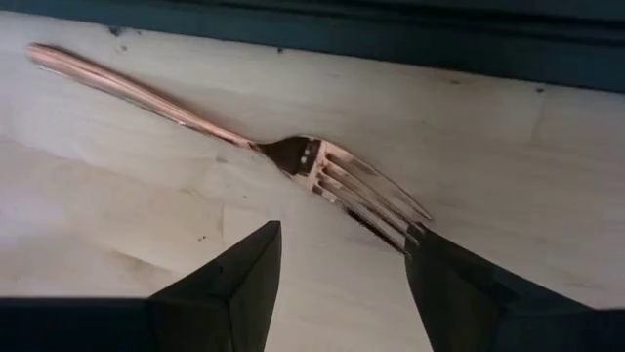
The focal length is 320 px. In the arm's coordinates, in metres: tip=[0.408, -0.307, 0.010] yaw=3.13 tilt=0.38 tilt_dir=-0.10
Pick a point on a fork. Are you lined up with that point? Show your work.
Fork: pixel (332, 176)
Where the gripper would land: (352, 218)
Error right in the picture: about -0.007 m
Error up in the picture: about 0.016 m
Picture right, in the arm's axes = (cos(yaw), sin(yaw)) = (cos(3.13), sin(3.13)) = (-1.000, 0.012)
Picture up, in the arm's axes = (-sin(yaw), cos(yaw)) = (-0.012, -1.000)
Move = error right * picture right + error up * picture up = -0.007 * (-1.000, 0.012) + 0.016 * (-0.012, -1.000) = (0.007, -0.016) m
New position = tip + move = (0.408, -0.307) + (0.007, -0.016) = (0.415, -0.323) m
Length of the move = sqrt(0.007^2 + (-0.016)^2) = 0.017 m
Lined up (within 0.02 m)? 0.017 < 0.02, so yes
